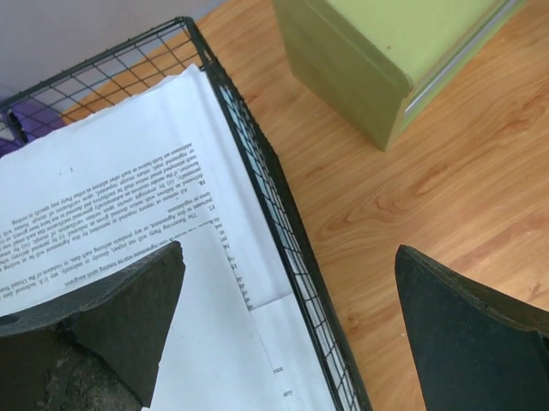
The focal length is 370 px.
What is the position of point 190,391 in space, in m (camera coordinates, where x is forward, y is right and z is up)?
(0.210, -0.047, -0.106)

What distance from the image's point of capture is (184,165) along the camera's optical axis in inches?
9.23

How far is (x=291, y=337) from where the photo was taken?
20.5 centimetres

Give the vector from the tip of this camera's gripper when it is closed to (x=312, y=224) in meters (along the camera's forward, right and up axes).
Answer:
(0.276, 0.038, -0.003)

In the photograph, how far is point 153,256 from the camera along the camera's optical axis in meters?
0.13

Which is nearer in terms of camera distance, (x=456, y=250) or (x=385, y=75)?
(x=385, y=75)

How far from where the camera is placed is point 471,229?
1.281 feet

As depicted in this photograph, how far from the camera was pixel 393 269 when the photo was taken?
0.40 metres

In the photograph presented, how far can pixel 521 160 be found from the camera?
39.0 cm

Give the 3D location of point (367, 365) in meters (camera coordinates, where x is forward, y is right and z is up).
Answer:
(0.392, 0.100, -0.172)

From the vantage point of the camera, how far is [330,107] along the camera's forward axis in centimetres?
44.0

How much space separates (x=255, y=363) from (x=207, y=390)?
0.104 ft

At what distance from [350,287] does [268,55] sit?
301 mm

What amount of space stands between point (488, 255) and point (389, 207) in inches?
4.53

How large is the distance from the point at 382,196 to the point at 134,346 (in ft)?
1.16

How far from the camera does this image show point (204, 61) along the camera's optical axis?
0.716ft

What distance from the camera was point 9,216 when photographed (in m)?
0.25

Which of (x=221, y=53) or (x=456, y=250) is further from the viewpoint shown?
(x=221, y=53)

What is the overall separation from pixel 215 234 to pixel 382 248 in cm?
24.1

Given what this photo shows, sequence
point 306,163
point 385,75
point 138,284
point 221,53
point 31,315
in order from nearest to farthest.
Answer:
1. point 31,315
2. point 138,284
3. point 385,75
4. point 306,163
5. point 221,53

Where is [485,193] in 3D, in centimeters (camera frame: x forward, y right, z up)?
(39.3, 23.1, 1.3)

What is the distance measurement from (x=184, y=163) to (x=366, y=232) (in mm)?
245

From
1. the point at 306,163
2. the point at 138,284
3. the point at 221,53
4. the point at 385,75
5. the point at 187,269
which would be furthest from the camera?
the point at 221,53

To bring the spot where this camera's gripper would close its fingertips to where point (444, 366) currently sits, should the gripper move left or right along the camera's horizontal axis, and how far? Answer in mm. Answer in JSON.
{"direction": "right", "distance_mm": 41}

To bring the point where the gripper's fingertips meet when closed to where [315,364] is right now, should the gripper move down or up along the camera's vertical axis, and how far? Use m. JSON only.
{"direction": "down", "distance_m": 0.068}

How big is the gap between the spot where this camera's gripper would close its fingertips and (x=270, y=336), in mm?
81
